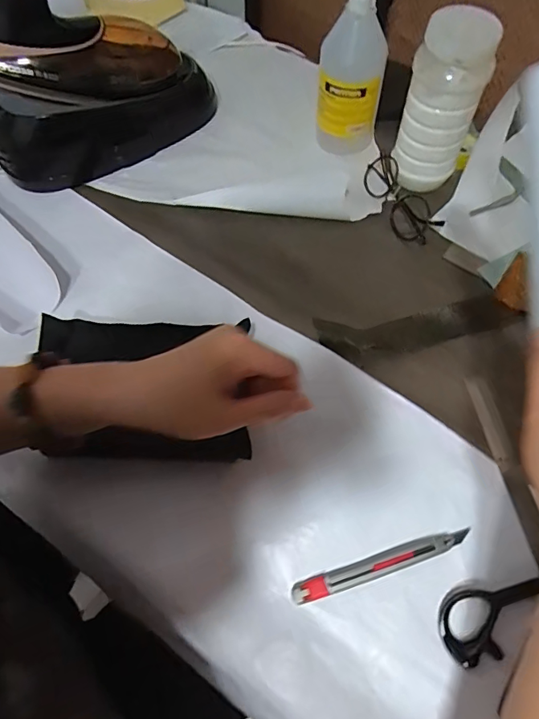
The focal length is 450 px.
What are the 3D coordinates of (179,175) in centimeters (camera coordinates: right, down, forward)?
(-12.3, -25.1, 61.5)

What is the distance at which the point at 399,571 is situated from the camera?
376 millimetres

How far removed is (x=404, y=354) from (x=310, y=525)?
19.7 centimetres

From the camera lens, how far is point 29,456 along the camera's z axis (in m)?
0.422

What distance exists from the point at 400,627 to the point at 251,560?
0.422 ft

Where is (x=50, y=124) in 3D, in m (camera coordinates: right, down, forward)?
(-0.269, -0.290, 0.556)

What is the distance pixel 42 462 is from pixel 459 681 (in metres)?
0.395

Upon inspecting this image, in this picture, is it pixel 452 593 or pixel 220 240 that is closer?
pixel 452 593

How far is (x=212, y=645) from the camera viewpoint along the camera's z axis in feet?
1.193

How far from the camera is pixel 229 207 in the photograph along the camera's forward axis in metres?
0.564

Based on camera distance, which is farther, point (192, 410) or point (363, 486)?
point (363, 486)

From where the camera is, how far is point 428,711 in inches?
13.10

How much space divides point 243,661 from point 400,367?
29.6 cm

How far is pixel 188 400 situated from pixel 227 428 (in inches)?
1.31

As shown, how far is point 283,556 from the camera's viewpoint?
1.249 feet

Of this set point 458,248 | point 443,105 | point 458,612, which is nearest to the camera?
point 458,612

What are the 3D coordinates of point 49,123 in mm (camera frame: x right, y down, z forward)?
(-270, -289, 553)

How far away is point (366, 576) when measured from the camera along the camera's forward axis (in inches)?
14.74

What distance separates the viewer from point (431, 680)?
342 mm

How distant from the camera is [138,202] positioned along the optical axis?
59.0 cm

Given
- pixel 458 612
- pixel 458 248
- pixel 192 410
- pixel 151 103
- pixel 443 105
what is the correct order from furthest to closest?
1. pixel 151 103
2. pixel 458 248
3. pixel 443 105
4. pixel 458 612
5. pixel 192 410

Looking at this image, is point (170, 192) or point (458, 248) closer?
point (458, 248)

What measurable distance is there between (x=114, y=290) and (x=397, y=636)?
1.451 feet
